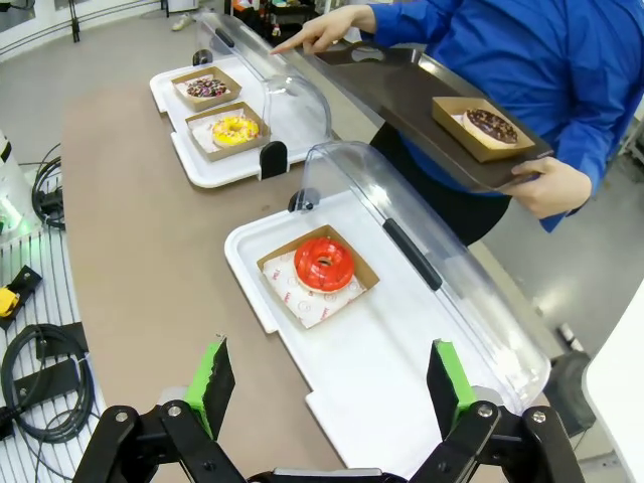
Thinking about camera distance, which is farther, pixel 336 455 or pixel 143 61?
pixel 143 61

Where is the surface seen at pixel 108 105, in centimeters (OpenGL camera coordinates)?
(-53.7, 36.0, -75.3)

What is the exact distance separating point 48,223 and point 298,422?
28.21 inches

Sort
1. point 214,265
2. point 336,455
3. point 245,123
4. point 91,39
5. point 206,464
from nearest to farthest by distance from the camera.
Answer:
point 206,464, point 336,455, point 214,265, point 245,123, point 91,39

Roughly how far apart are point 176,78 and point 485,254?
1.686 meters

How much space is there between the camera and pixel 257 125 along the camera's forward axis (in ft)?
2.347

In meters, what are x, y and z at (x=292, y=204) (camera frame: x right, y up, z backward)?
(-0.049, 0.071, -0.586)

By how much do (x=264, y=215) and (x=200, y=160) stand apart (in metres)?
0.183

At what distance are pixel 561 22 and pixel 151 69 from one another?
278.9cm

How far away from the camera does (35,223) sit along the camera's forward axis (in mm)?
679

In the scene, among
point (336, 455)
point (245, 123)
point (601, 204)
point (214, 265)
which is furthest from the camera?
point (601, 204)

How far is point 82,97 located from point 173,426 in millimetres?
1018

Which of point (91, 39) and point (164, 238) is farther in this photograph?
point (91, 39)

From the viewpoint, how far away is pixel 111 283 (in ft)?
1.652

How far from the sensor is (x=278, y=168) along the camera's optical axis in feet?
2.193

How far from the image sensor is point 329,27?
60.4 cm

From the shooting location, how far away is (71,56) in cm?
245.3

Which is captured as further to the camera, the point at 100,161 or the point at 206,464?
the point at 100,161

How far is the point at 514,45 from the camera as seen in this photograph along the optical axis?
1.698 ft

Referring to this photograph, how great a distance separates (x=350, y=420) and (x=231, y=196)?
42.2cm

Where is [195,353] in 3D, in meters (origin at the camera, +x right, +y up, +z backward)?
(-0.175, -0.145, -0.469)

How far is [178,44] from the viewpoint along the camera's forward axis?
2664 mm

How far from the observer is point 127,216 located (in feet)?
1.895
